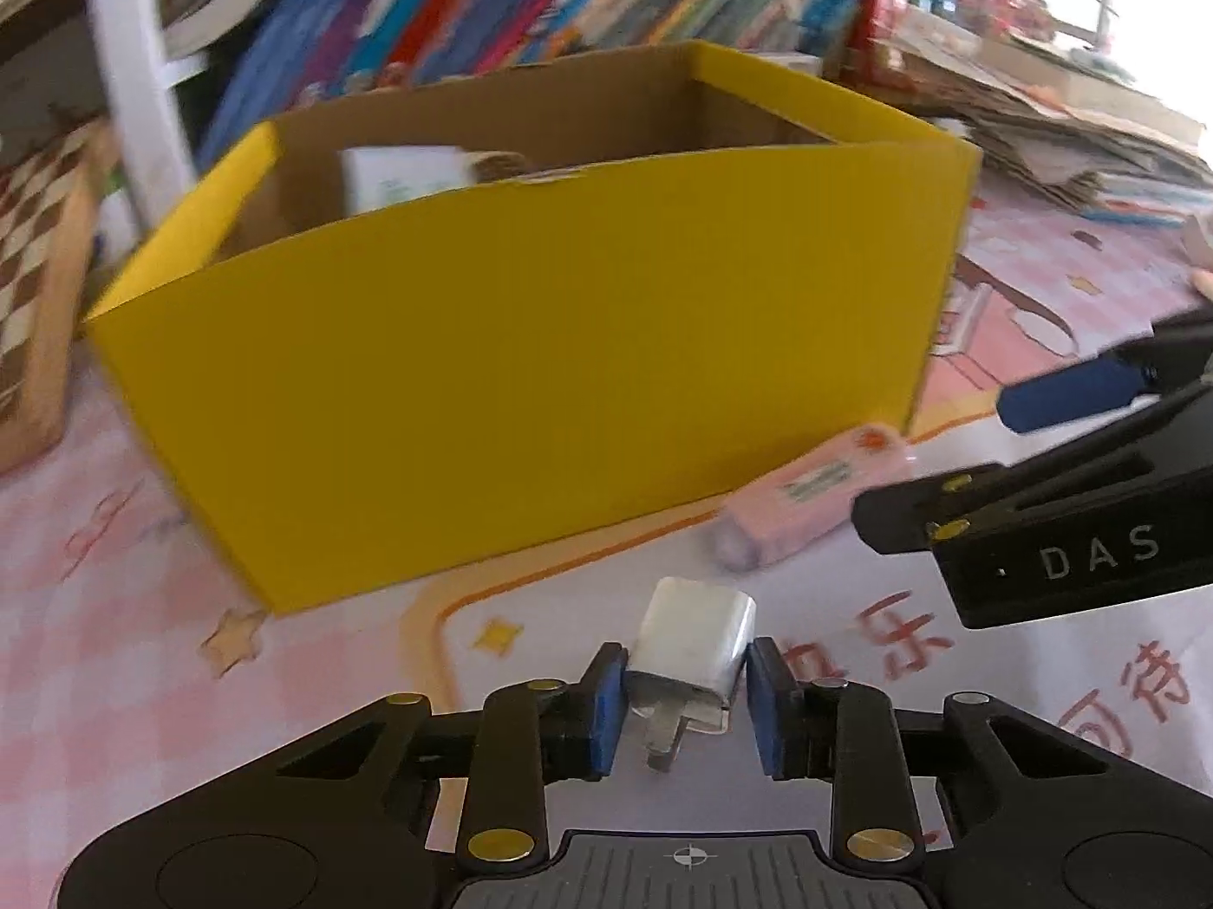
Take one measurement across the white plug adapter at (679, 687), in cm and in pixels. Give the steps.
Physical size ~ 4.7 cm
Edges: (657, 769), (709, 580)
Size in the image = sqrt((709 - 657)**2 + (769 - 580)**2) = 196 px
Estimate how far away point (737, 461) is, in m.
0.209
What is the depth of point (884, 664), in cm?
17.7
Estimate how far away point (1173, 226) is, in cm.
46.3
